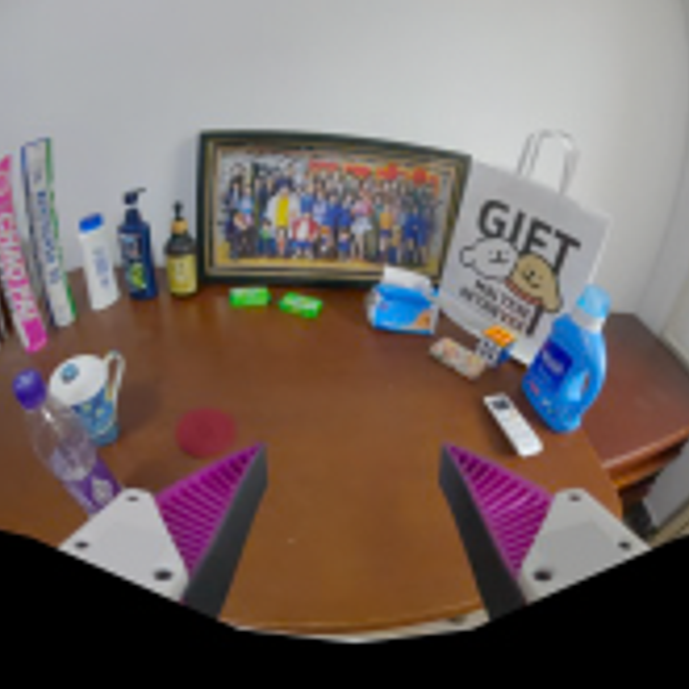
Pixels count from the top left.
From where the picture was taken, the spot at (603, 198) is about 34 in away.
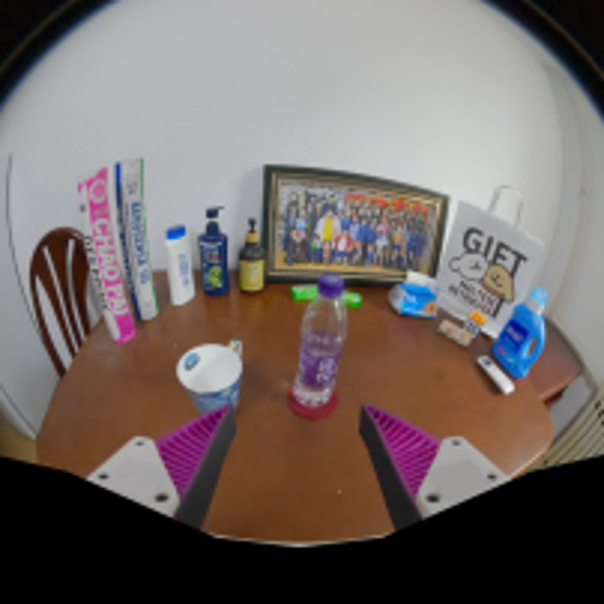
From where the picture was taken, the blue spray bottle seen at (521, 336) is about 19 in away.
